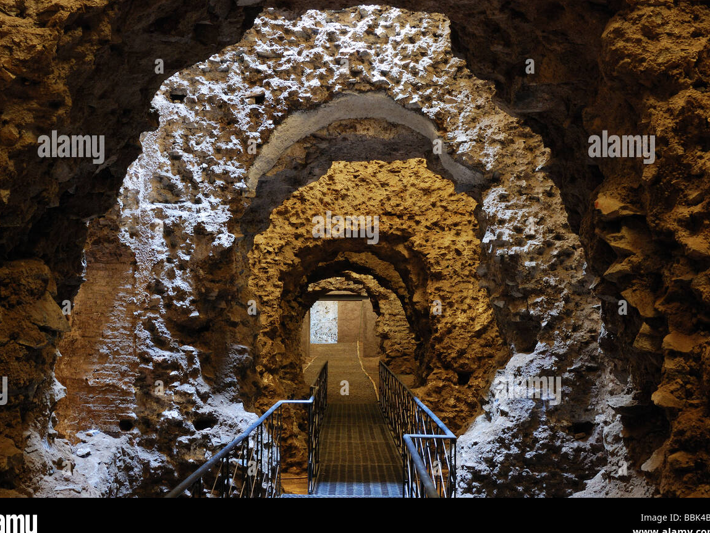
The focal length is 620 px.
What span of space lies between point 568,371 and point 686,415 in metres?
3.57

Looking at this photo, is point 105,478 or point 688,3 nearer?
point 688,3

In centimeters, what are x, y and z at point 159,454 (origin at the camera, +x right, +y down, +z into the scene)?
(-182, 174, 581)

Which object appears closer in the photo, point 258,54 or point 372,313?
point 258,54

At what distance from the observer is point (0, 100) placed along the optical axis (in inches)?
106

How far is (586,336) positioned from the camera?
20.3ft

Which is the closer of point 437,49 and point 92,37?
point 92,37

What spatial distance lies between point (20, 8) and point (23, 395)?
1852 mm

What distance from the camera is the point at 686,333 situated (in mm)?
2796

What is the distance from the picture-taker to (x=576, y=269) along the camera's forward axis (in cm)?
636

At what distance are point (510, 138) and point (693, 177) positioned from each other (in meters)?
4.11

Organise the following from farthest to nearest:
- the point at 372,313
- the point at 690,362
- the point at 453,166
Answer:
the point at 372,313 > the point at 453,166 > the point at 690,362

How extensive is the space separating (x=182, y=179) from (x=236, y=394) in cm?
228

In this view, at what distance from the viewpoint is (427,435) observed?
4391mm

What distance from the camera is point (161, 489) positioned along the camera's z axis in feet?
18.8

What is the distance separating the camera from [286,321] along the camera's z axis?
12.3m

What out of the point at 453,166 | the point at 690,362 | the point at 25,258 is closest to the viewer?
the point at 690,362

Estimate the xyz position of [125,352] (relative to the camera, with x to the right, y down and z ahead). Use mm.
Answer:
(-2198, 826, 5969)

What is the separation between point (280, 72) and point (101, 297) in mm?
2955

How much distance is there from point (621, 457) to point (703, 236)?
1.69 metres

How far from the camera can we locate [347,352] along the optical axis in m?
22.7

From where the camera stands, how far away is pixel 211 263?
6.26 metres

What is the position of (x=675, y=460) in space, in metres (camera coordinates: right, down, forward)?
(1.34, 0.81, 2.65)
